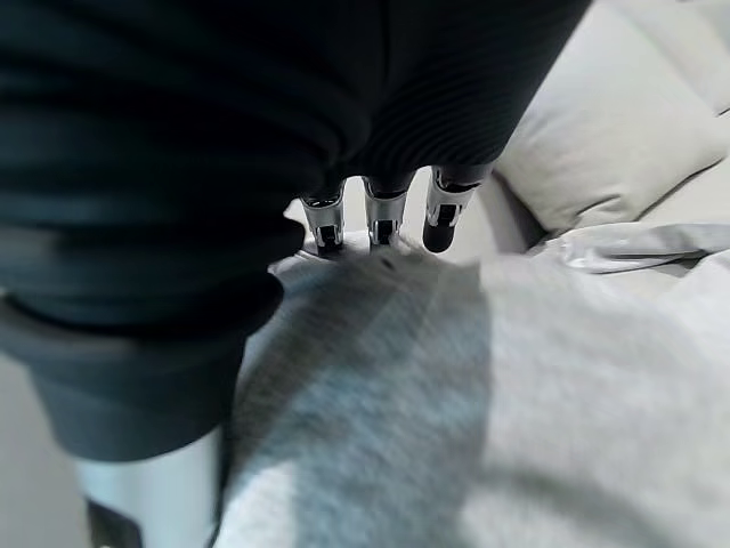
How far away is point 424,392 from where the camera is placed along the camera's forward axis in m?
0.110

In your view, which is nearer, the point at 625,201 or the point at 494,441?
the point at 494,441

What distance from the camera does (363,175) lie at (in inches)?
4.01

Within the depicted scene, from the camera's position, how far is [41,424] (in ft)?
1.298

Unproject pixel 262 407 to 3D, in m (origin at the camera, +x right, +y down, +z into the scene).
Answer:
(-0.024, 0.032, 0.100)

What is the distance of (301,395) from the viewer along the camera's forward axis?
102 mm

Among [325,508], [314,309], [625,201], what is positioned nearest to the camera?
[325,508]

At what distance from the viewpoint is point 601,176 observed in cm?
44.3

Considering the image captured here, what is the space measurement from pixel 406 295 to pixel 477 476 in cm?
5.7

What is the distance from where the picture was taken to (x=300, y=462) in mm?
92

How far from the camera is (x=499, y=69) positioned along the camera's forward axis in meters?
0.067

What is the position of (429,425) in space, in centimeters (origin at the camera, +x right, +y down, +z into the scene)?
(2.3, 3.9, 10.4)

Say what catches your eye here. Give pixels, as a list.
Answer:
- pale clothes [479, 388]

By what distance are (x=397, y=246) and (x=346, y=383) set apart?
0.225 feet

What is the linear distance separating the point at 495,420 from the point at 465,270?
50mm

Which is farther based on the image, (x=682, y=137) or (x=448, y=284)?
(x=682, y=137)

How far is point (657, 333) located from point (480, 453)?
7.5 cm

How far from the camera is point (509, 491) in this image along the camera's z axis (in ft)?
0.311
